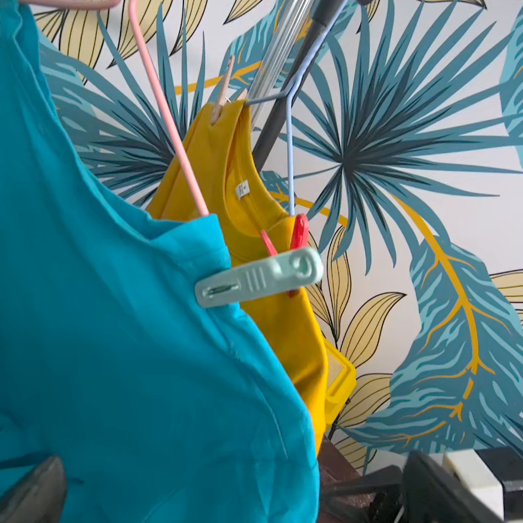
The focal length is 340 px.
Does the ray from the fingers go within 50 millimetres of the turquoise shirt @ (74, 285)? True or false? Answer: false
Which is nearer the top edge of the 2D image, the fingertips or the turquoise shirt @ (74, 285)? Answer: the turquoise shirt @ (74, 285)
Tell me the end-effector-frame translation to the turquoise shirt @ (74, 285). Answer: 111 millimetres left, 26 millimetres down, 146 millimetres forward
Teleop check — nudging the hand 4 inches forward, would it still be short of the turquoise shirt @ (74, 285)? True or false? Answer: true
